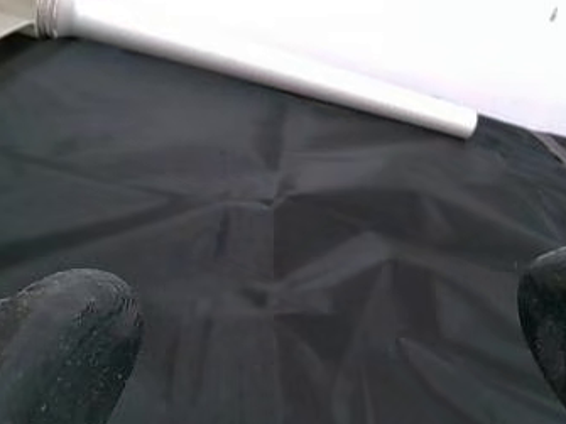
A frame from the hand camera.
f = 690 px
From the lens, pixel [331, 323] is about 0.301 m away.
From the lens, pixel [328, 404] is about 0.249 m away.
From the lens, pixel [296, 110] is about 0.582 m away.
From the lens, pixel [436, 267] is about 0.384 m away.
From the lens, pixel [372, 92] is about 0.604 m away.
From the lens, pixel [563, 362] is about 0.090 m away.
